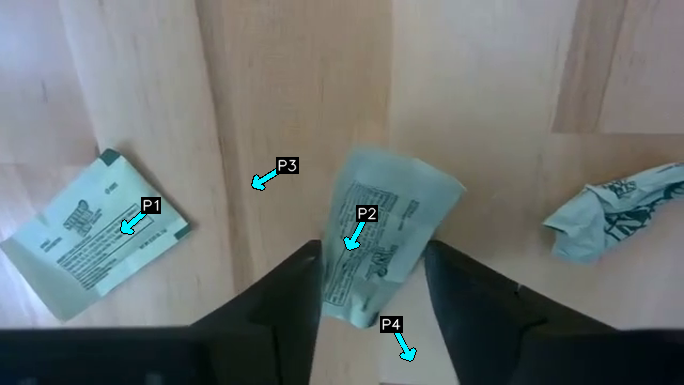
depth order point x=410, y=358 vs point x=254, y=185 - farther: point x=410, y=358
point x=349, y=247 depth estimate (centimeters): 11
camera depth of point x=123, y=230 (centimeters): 11
